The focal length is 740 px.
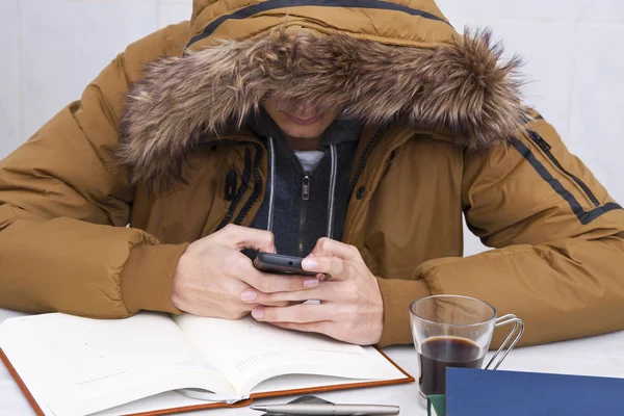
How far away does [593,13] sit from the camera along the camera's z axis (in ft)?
7.75

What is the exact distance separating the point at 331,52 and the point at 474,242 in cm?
148

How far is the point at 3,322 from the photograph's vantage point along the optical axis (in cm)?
106

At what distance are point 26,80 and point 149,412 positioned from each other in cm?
181

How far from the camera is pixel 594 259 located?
1.18 meters

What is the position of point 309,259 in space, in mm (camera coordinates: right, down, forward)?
(-3, 69, 989)

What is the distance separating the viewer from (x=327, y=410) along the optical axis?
2.66 ft

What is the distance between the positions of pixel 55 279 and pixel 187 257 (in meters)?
0.20

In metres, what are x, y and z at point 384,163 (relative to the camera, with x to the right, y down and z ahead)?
(0.13, -0.08, 1.38)

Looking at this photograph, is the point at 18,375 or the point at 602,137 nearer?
the point at 18,375

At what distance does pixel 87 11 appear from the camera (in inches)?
90.4

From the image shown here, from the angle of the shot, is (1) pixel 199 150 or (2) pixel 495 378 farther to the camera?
(1) pixel 199 150

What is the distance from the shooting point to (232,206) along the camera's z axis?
1.43 m

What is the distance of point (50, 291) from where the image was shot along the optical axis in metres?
1.10

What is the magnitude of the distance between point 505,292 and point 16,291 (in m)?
0.74

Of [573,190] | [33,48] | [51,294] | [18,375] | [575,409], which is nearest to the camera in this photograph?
[575,409]

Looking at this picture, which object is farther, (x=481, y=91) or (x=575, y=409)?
(x=481, y=91)

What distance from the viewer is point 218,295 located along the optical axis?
42.3 inches

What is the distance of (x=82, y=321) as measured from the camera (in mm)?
1066

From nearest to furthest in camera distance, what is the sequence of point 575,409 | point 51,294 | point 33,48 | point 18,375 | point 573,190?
point 575,409 → point 18,375 → point 51,294 → point 573,190 → point 33,48

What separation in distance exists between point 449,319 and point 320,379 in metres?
0.18

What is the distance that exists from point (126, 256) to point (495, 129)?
0.64m

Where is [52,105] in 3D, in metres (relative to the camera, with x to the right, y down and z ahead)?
(-0.83, -0.33, 2.38)
